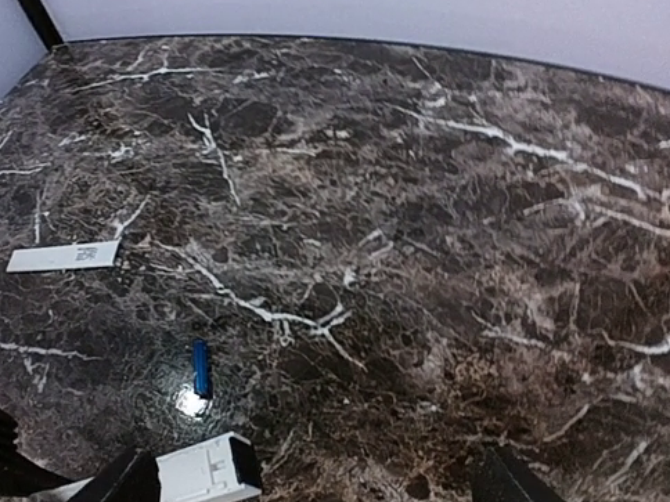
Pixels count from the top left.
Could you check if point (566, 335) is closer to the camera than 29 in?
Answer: Yep
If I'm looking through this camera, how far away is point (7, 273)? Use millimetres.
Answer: 434 mm
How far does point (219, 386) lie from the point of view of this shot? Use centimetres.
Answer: 33.8 cm
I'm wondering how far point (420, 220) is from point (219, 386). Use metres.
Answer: 0.210 m
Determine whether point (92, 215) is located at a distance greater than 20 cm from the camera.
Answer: Yep
